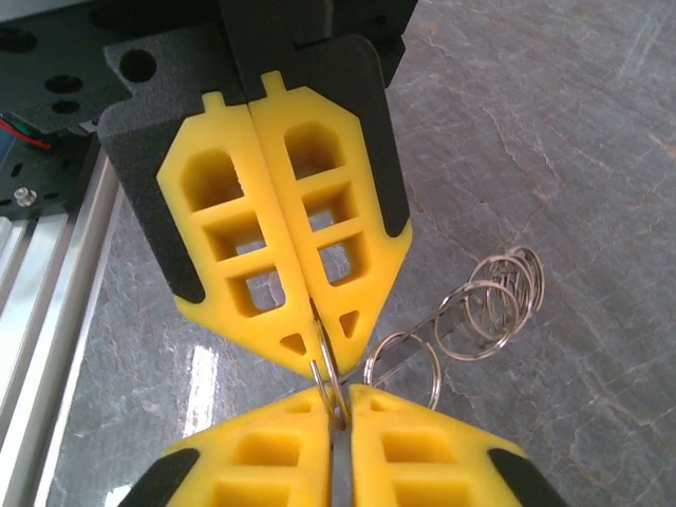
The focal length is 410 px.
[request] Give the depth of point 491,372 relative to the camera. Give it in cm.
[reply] Roughly 20.9 centimetres.
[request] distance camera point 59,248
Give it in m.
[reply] Looks like 0.284 metres.
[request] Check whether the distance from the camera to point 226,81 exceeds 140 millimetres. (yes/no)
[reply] no
